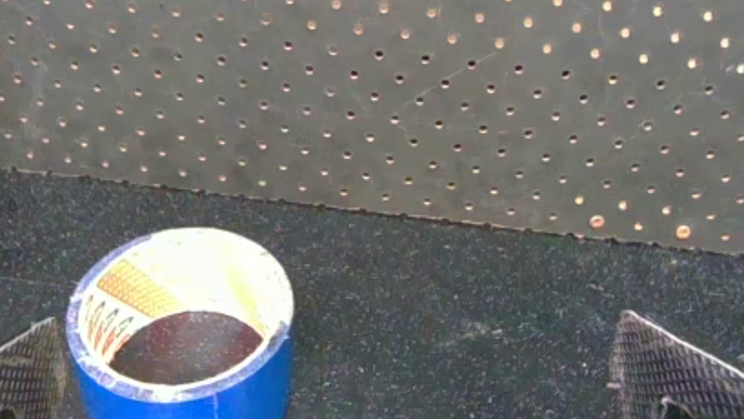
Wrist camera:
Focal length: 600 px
After the wrist spins the camera 360 degrees about its viewing axis, where does the pegboard seen at 546,20 appear, right or left?
=> Right
Would the centre of the photo get closer to the pegboard seen at 546,20 if the pegboard seen at 546,20 were nudged slightly rightward?
=> No
